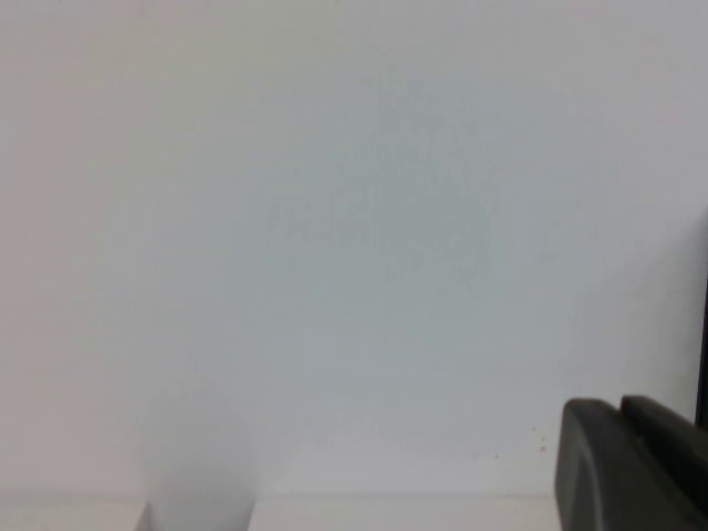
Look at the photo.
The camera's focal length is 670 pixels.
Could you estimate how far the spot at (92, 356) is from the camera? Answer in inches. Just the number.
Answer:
23.7
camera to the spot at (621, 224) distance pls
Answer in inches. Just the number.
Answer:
23.5
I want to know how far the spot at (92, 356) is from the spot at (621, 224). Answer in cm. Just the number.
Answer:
48.6
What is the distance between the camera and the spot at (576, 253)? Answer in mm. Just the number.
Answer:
601
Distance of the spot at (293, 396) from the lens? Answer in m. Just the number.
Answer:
0.619
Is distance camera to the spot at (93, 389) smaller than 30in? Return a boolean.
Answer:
true
